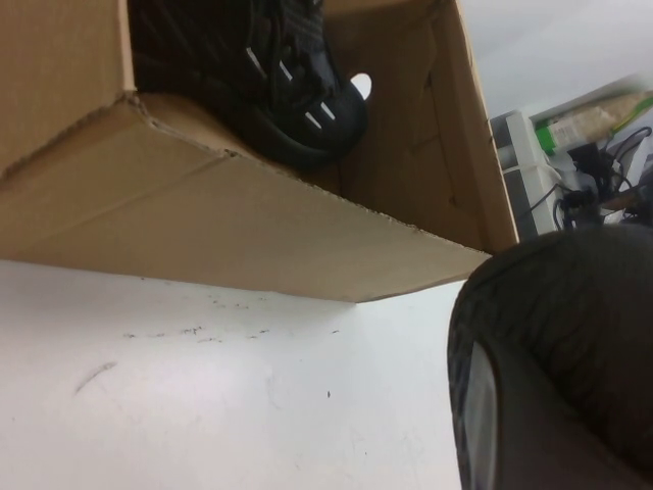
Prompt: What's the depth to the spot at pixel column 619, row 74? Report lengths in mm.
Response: 1230

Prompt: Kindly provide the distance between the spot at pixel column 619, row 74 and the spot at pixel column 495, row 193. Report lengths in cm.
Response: 100.9

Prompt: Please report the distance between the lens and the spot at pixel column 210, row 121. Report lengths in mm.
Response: 372

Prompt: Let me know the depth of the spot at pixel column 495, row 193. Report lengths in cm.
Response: 39.9

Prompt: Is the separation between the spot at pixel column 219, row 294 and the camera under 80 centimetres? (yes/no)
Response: Yes

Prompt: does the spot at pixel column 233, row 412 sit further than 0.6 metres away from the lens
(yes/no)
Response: No

